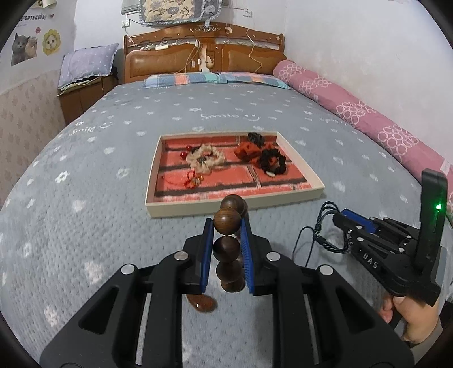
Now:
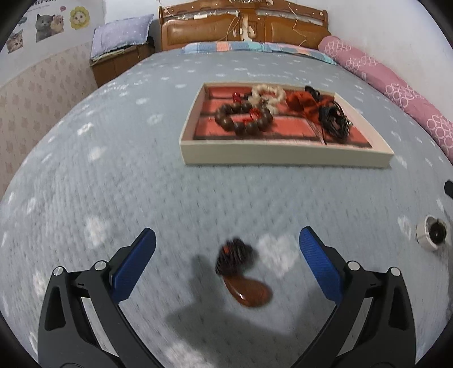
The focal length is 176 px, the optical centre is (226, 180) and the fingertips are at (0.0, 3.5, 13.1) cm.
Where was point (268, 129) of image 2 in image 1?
[213, 180]
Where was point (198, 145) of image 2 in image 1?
[158, 205]
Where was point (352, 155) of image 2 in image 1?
[282, 197]
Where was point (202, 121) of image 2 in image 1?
[161, 176]
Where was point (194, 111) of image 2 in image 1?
[153, 168]
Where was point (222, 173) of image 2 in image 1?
[178, 223]
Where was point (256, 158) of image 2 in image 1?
[201, 210]
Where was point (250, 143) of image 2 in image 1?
[196, 201]
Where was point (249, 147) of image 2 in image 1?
[195, 204]
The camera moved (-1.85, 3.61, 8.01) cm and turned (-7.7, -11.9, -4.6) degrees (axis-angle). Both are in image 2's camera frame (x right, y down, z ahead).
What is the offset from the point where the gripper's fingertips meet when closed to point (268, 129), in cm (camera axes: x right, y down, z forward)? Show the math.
Same point in image 1: (213, 180)
Lens distortion: too large to triangulate
Depth by eye ≈ 26.8 cm
Right of the camera ≈ 6.8 cm
Down from the camera ≈ -8.2 cm
From the fingertips = (right, down, depth) - fingertips = (6.8, -8.2, 26.8) - (0.0, 3.5, 13.1) = (6.8, -11.7, 13.7) cm
Would the fingertips close on that exact spot? no
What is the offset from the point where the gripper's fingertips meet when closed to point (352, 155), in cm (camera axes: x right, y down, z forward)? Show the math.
Same point in image 1: (282, 197)
Lens distortion: too large to triangulate
Depth by eye ≈ 19.3 cm
Right of the camera ≈ 17.2 cm
Down from the camera ≈ -3.4 cm
From the fingertips = (right, down, depth) - fingertips = (17.2, -3.4, 19.3) - (0.0, 3.5, 13.1) = (17.2, -6.9, 6.2) cm
Would the fingertips close on that exact spot? no
